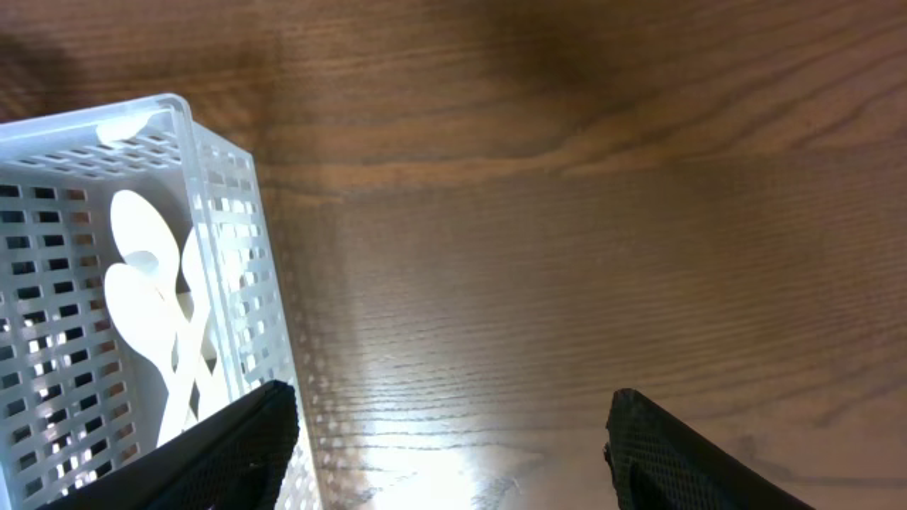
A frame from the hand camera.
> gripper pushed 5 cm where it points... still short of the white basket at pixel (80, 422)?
Yes
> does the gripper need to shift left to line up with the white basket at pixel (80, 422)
Yes
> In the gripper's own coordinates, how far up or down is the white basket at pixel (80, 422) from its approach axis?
12.1 cm down
